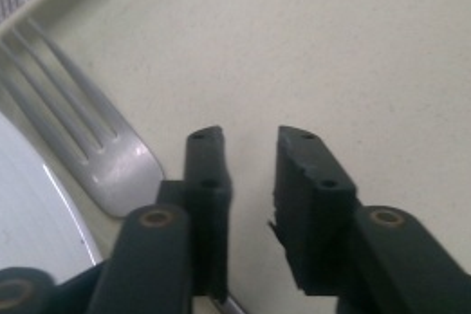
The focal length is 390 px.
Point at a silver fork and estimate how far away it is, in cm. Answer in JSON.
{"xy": [94, 141], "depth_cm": 12.4}
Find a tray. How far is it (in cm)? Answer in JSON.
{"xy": [439, 76], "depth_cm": 13.8}
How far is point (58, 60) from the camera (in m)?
0.122
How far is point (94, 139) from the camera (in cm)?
12.4
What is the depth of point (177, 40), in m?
0.128
